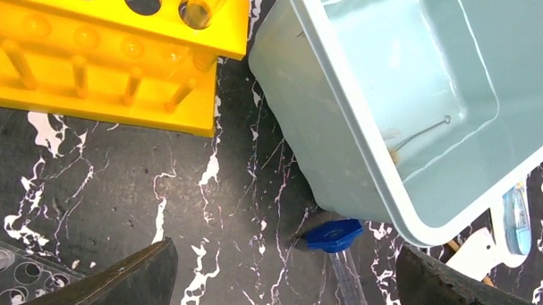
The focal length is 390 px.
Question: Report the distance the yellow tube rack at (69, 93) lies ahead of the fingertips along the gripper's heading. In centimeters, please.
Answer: 15.8 centimeters in the pointing direction.

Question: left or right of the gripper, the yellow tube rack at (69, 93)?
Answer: Left, I think.

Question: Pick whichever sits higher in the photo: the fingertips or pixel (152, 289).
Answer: The fingertips are higher in the photo.

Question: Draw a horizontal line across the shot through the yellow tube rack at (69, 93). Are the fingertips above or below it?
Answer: In the shot, the fingertips are below the yellow tube rack at (69, 93).

